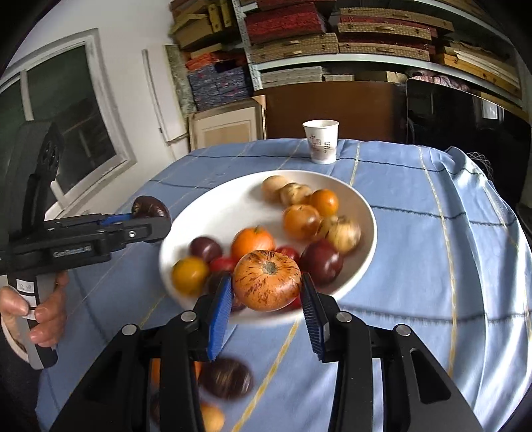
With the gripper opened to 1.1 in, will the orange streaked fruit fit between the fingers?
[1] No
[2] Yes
[1]
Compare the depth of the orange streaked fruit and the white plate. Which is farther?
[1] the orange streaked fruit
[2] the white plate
[2]
